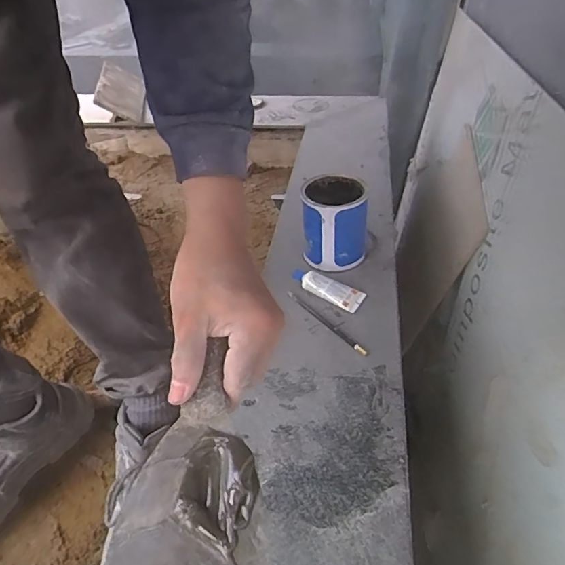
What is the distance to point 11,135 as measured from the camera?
1.164 feet

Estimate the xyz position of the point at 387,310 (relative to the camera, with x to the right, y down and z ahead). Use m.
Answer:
(0.151, 0.040, 0.643)

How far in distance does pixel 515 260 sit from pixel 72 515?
758 millimetres

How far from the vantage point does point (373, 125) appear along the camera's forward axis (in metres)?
1.14

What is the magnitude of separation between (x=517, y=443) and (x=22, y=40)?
0.72 m

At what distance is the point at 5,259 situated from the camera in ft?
2.55

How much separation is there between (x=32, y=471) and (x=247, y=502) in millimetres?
503

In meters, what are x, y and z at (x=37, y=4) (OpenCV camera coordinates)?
(-0.194, -0.220, 0.353)

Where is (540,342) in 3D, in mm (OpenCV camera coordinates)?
(352, 81, 610)

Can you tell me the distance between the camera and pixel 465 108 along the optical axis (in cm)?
106.2

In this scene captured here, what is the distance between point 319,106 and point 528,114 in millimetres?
669

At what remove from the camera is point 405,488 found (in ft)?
1.48

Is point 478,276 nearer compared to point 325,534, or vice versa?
point 325,534

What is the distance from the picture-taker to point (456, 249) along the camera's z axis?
978 millimetres

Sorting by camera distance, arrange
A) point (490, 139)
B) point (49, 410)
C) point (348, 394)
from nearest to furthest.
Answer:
point (348, 394) → point (49, 410) → point (490, 139)

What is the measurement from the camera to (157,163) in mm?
1295

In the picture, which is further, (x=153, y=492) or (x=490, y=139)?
(x=490, y=139)

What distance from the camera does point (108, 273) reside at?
17.52 inches

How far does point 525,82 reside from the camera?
29.51 inches

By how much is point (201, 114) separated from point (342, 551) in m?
0.40

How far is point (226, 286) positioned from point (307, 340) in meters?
0.32

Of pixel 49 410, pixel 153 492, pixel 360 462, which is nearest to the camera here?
pixel 153 492

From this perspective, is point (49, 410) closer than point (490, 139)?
Yes
